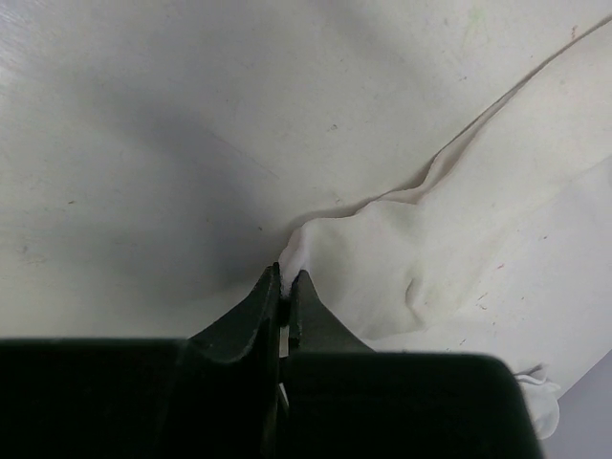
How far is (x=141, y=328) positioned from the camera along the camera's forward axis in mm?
151

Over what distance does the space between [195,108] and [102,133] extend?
2.7 centimetres

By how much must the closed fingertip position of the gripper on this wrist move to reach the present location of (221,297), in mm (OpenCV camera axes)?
(-30, 11, 12)

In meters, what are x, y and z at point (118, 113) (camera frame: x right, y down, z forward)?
(-0.053, -0.034, 0.105)

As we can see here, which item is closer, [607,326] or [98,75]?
[98,75]

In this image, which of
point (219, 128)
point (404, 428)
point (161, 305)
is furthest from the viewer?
point (161, 305)

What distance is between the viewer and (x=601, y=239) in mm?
313

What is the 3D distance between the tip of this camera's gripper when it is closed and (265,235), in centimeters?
1.9

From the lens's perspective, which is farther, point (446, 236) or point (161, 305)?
point (446, 236)

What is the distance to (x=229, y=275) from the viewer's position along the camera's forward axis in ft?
0.51

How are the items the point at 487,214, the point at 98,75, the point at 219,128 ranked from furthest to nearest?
the point at 487,214 > the point at 219,128 > the point at 98,75

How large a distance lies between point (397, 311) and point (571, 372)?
0.51 m

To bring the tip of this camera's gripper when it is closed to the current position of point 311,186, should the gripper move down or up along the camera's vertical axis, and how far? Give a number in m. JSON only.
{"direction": "up", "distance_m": 0.036}

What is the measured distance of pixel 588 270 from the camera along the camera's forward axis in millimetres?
341

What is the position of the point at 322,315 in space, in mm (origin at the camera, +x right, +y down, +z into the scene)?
(5, 21, 96)

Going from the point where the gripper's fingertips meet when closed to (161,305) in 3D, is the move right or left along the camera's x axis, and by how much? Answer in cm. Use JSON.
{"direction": "left", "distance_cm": 5.1}

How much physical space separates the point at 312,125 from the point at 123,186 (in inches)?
2.63

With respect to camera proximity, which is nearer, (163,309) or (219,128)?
(219,128)

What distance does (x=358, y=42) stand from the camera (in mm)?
125

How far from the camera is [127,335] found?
0.491ft

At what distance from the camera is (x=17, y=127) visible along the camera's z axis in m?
0.10

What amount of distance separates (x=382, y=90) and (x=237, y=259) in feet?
0.28

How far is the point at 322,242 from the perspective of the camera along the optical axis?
159mm

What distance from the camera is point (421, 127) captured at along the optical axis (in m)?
0.16

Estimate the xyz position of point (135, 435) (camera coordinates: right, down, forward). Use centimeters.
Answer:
(-1.3, 1.6, 2.9)
